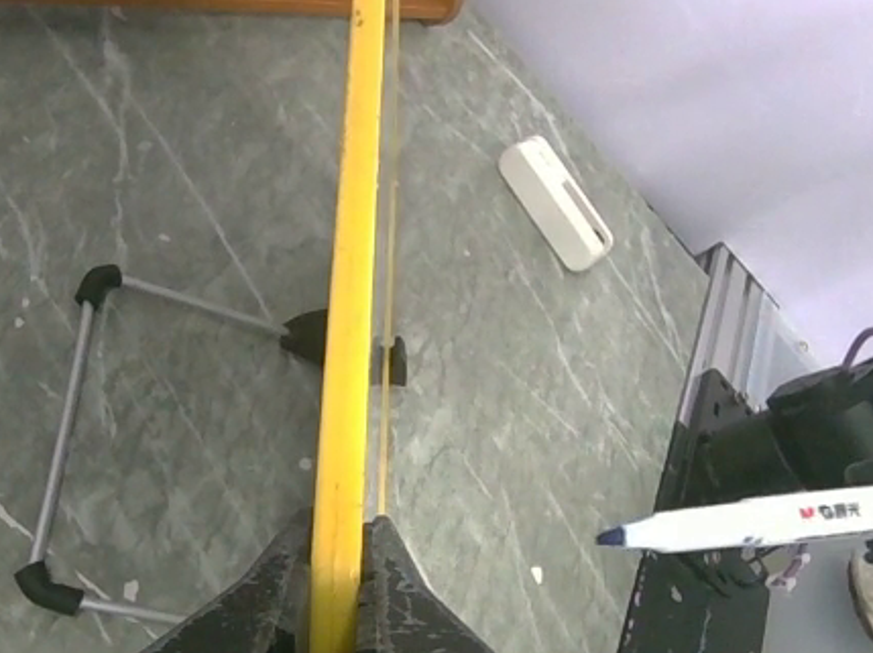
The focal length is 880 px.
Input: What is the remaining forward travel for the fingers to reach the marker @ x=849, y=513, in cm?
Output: 1.9 centimeters
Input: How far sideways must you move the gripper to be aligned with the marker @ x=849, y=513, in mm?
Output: 101 millimeters right
